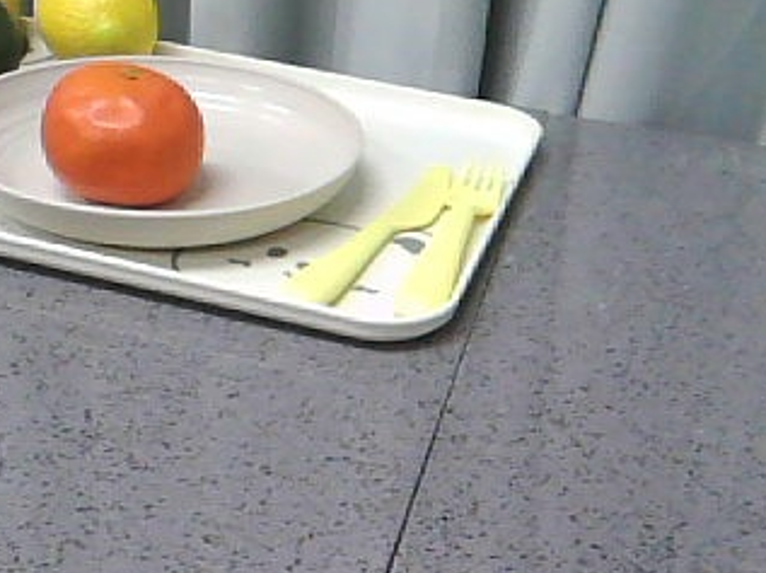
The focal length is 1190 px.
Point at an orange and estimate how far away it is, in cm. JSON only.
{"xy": [122, 126], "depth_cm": 51.6}
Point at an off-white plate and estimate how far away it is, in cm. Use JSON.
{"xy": [283, 141], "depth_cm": 62.7}
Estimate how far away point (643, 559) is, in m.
0.382
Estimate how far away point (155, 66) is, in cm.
66.0
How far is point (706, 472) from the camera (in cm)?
42.6
